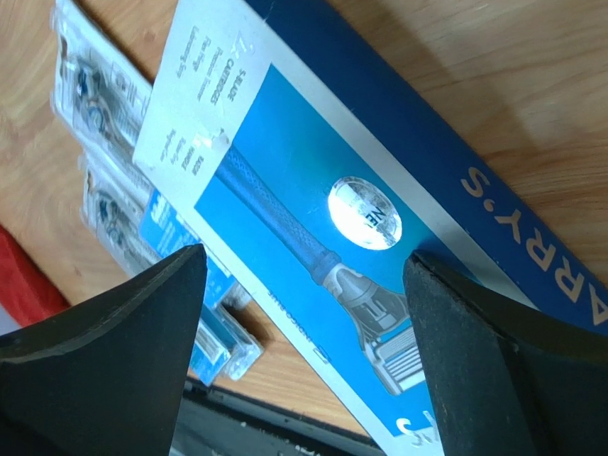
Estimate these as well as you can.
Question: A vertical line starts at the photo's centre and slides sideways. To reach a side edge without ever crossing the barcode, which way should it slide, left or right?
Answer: right

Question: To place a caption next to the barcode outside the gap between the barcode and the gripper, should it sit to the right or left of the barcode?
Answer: left

